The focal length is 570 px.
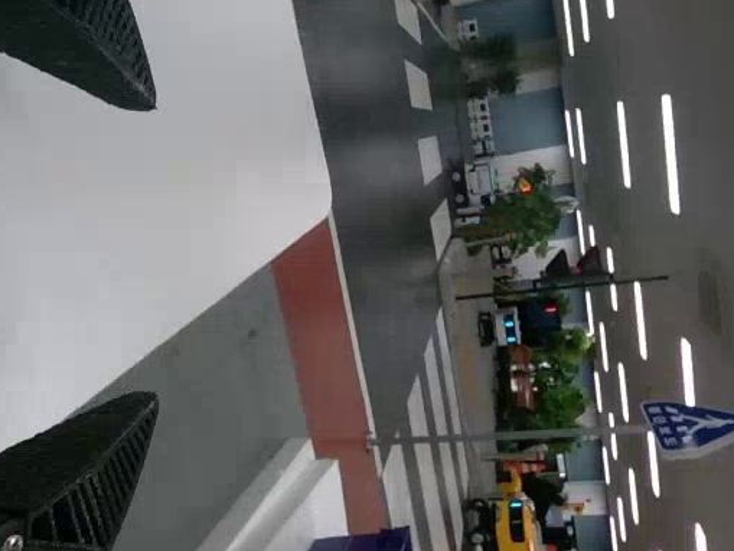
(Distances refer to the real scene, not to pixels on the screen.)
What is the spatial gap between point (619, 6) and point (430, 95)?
2737mm

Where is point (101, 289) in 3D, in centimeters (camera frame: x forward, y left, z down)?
(28.3, 13.1, 0.7)

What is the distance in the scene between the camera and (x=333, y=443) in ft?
9.393

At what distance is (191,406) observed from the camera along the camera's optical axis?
1.743 meters

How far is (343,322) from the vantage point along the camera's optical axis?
10.627ft

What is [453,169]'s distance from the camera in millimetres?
9632

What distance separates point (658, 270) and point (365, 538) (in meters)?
6.457

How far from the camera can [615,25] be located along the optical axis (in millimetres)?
7527

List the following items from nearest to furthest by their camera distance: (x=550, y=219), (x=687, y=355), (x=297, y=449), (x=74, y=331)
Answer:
(x=74, y=331)
(x=297, y=449)
(x=687, y=355)
(x=550, y=219)

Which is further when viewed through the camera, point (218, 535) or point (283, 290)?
point (283, 290)

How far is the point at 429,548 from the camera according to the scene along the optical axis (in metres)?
4.638

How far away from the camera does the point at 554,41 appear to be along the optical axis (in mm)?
10923

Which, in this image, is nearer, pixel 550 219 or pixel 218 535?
pixel 218 535

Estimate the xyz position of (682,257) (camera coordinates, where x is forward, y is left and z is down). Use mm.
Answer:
(6093, -3453, -198)

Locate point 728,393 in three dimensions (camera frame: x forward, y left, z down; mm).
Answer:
(5134, -3315, 1080)

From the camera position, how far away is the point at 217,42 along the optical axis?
420mm

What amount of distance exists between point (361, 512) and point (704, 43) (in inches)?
179.09

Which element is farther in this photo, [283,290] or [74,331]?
[283,290]

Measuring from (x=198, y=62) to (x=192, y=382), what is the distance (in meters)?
1.511

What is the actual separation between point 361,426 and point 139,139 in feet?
10.287

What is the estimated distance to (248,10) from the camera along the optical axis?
479 mm

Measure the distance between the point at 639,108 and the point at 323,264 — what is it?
227.54 inches

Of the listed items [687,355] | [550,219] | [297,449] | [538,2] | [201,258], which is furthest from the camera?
[538,2]
